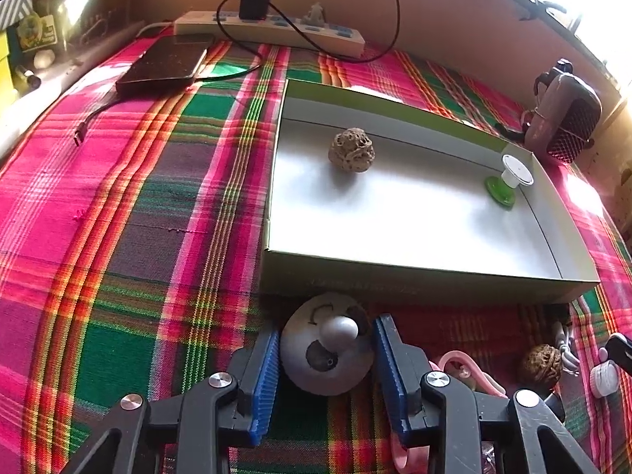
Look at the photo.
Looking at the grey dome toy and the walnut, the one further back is the walnut.
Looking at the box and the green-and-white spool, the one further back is the green-and-white spool.
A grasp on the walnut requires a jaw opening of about 0.028 m.
